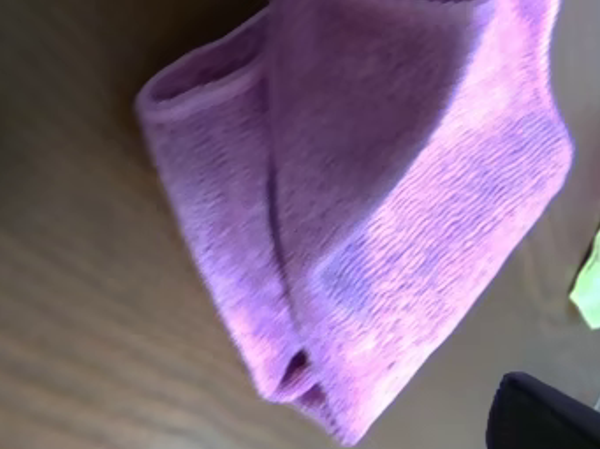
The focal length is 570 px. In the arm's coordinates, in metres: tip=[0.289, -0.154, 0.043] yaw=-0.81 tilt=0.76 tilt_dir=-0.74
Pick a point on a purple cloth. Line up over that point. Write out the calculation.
Purple cloth: pixel (359, 141)
Spot straight below the gripper: (48, 278)
Offset right in the picture ≈ 0.052 m
Offset up in the picture ≈ 0.032 m
Picture right, in the arm's axes = (cos(yaw), sin(yaw)) = (cos(-0.81), sin(-0.81)) = (0.689, -0.724)
Picture up, in the arm's axes = (-sin(yaw), cos(yaw)) = (0.724, 0.689)
Move = offset right · picture right + offset up · picture up = 0.052 · (0.689, -0.724) + 0.032 · (0.724, 0.689) = (0.059, -0.016) m
Target = tip + move = (0.289, -0.154) + (0.059, -0.016) = (0.348, -0.170) m
Distance to move = √(0.059² + (-0.016)²) = 0.061 m
Lined up to begin with (within 0.02 m)? 0.061 ≥ 0.02, so no
